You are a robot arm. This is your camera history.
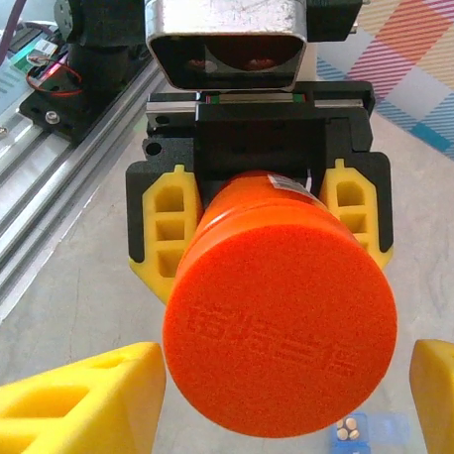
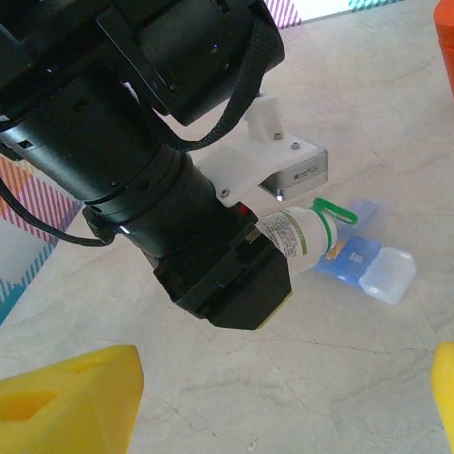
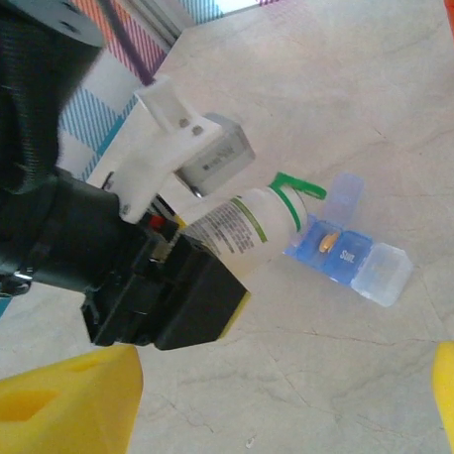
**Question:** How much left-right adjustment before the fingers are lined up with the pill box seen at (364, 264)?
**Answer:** Right 2 inches.

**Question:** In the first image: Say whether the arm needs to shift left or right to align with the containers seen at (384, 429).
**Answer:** Right.

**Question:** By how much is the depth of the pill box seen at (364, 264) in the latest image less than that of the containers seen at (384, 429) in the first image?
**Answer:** 6 inches.

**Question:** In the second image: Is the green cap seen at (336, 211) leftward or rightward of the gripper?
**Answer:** Right.

